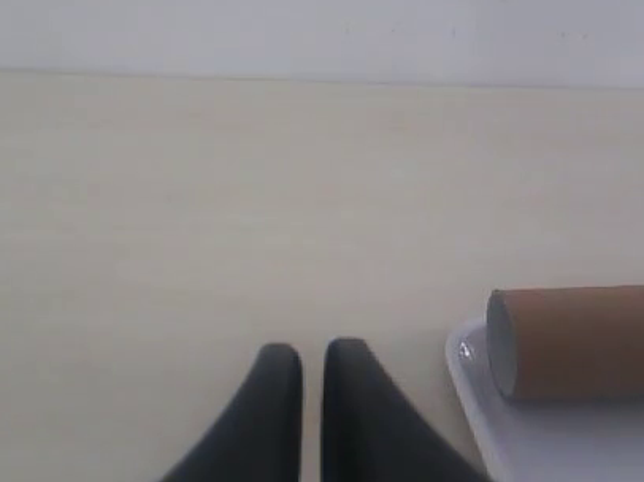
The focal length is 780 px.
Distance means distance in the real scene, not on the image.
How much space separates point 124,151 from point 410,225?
0.21 metres

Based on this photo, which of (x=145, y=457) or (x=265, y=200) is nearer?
(x=145, y=457)

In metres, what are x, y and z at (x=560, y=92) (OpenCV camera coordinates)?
(0.203, -0.126, 0.667)

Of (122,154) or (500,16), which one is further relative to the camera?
(500,16)

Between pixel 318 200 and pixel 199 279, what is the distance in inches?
4.33

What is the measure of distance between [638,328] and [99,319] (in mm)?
252

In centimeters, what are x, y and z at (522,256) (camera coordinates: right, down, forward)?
(11.7, 0.9, 45.6)

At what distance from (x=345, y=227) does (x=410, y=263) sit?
0.168 ft

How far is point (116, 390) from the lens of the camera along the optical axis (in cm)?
35.4

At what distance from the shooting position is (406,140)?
1.898 feet

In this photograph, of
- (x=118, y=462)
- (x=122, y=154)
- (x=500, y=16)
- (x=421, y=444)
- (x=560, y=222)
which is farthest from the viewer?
(x=500, y=16)

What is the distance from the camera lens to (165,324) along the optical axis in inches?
15.47

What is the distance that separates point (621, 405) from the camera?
1.158 feet

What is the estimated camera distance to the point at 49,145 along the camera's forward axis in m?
0.55

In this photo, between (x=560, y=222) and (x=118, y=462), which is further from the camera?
(x=560, y=222)

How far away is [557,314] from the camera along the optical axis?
32.3cm

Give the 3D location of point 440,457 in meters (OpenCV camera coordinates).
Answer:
(0.012, 0.023, 0.084)

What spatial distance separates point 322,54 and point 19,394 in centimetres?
40.4

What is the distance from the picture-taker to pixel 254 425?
3.51 inches

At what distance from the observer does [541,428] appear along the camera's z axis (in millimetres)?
341

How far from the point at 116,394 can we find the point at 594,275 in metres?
0.27

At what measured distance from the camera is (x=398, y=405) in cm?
9.5

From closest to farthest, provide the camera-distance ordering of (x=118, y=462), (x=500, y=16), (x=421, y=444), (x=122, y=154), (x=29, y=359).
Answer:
(x=421, y=444) < (x=118, y=462) < (x=29, y=359) < (x=122, y=154) < (x=500, y=16)
